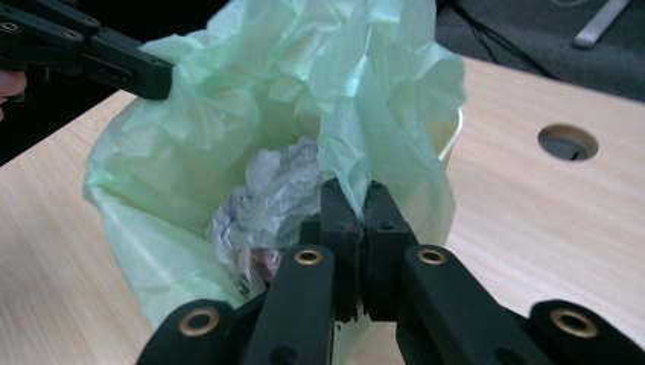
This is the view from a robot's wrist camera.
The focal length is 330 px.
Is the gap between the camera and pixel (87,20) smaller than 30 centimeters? yes
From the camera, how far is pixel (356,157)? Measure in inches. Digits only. 4.2
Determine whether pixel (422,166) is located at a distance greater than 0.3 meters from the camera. no
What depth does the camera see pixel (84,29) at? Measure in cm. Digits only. 18.1
